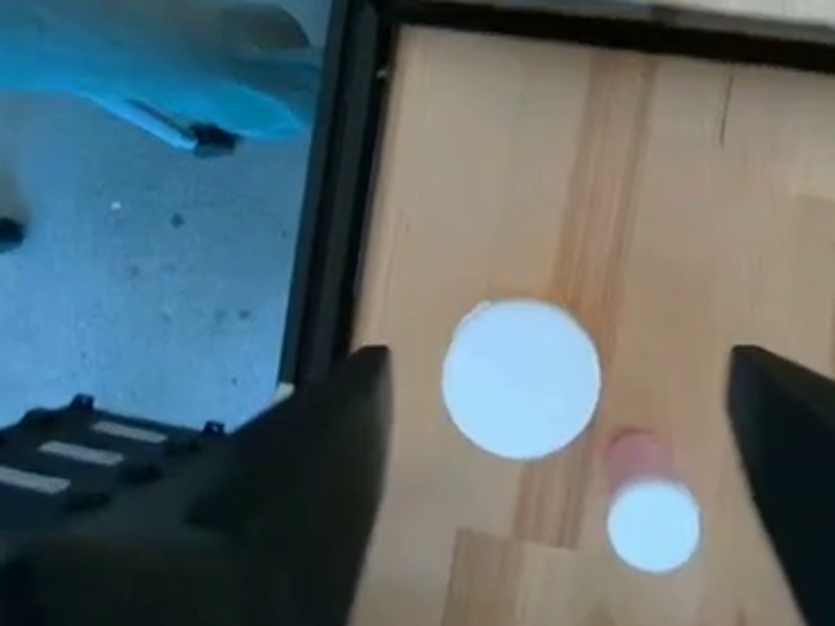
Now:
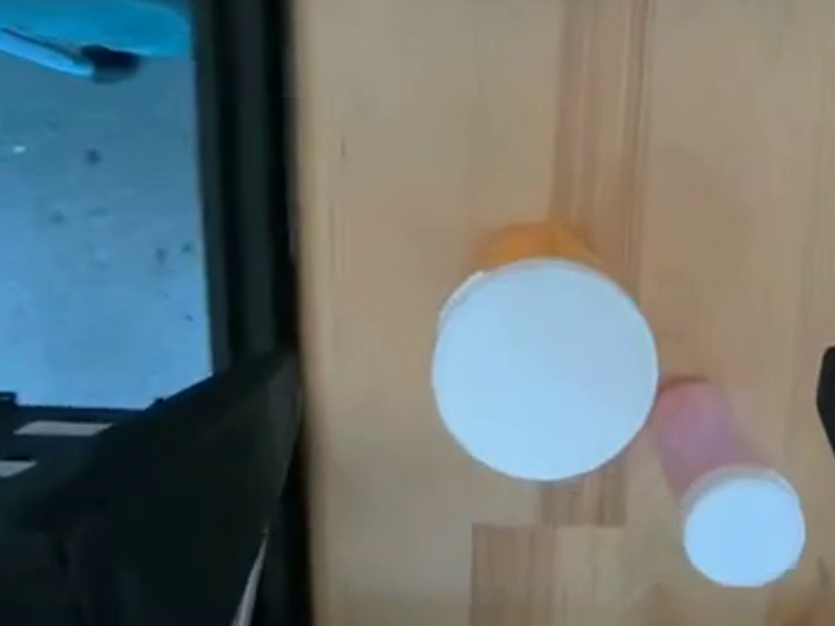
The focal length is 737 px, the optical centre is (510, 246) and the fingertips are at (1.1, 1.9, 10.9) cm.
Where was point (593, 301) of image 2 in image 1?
[560, 334]
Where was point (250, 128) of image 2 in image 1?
[344, 194]
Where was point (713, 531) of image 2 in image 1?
[633, 523]
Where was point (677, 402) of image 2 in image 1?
[628, 447]
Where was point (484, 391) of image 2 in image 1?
[478, 384]
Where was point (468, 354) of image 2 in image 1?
[470, 359]
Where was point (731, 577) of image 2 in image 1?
[643, 560]
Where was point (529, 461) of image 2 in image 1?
[503, 439]
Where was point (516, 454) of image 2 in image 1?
[494, 432]
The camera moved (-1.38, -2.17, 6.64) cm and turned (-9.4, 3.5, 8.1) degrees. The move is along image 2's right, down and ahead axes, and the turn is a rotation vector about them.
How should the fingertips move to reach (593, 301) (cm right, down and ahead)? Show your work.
Same point in image 1: (560, 334)
Lens distortion: small
Without the rotation = (560, 334) rotated by (9.4, -3.5, -8.1) degrees = (518, 208)
Disparity in y = 208 - 301 = -93 px
Pixels from centre = 208 - 246 = -38 px
Depth = (focal length * move down - pixels from centre * move ahead) / disparity = (737 * (-2.17) - (-38) * 6.64) / (-93) = (-1599.29 - (-252.32)) / (-93) = -1346.97 / (-93) = 14.5 cm
Right of the camera = (x - centre x) * depth / focal length = (593 - 510) * 14.5 / 737 = 1.6 cm
Down from the camera = (y - centre y) * depth / focal length = (301 - 246) * 14.5 / 737 = 1.1 cm
Offset = (right, down, depth) - fingertips = (1.6, 1.1, 14.5) - (1.1, 1.9, 10.9) = (0.5, -0.8, 3.6) cm
If I closed now, would that point be between the fingertips? no
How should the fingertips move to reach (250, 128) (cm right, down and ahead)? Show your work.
Same point in image 1: (344, 194)
Lens distortion: small
Without the rotation = (344, 194) rotated by (9.4, -3.5, -8.1) degrees = (277, 97)
Disparity in y = 97 - 128 = -31 px
Pixels from centre = 97 - 246 = -149 px
Depth = (focal length * move down - pixels from centre * move ahead) / disparity = (737 * (-2.17) - (-149) * 6.64) / (-31) = (-1599.29 - (-989.36)) / (-31) = -609.93 / (-31) = 19.7 cm
Right of the camera = (x - centre x) * depth / focal length = (250 - 510) * 19.7 / 737 = -6.9 cm
Down from the camera = (y - centre y) * depth / focal length = (128 - 246) * 19.7 / 737 = -3.2 cm
Offset = (right, down, depth) - fingertips = (-6.9, -3.2, 19.7) - (1.1, 1.9, 10.9) = (-8.0, -5.1, 8.8) cm
If I closed now, would that point be between the fingertips? no
